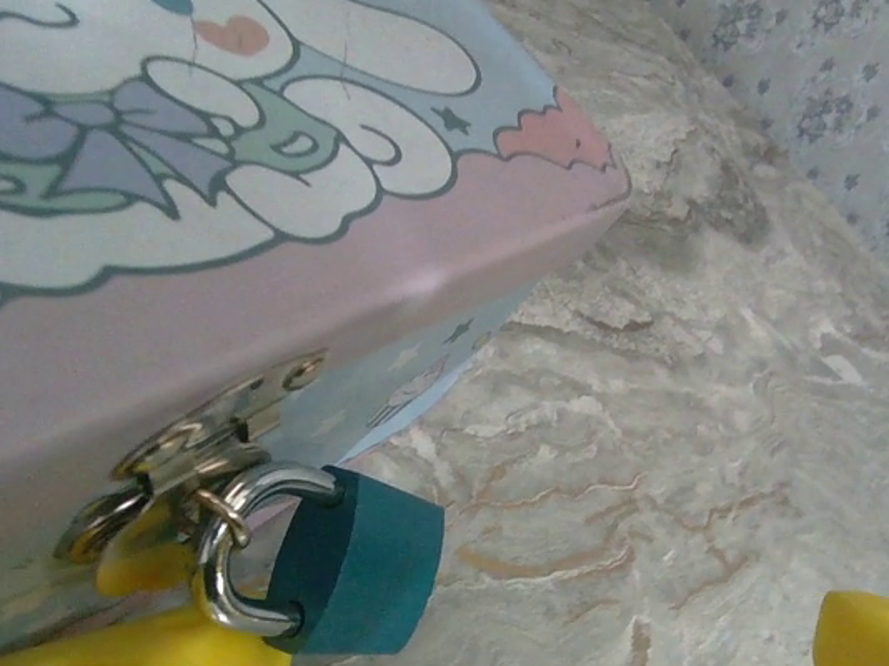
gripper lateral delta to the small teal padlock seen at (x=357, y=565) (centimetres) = left: 2.4
